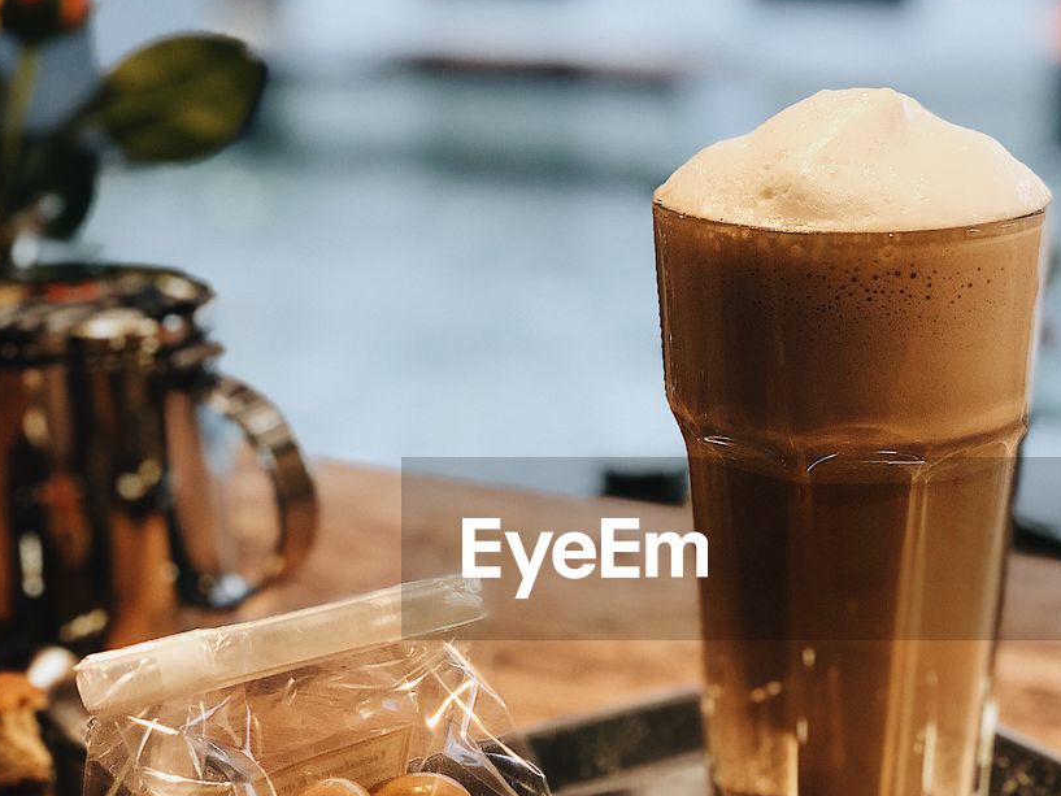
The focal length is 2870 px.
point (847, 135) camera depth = 58 centimetres
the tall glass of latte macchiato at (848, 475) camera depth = 60 centimetres
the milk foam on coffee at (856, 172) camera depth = 58 centimetres
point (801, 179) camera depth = 57 centimetres
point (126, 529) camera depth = 78 centimetres
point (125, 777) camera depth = 53 centimetres
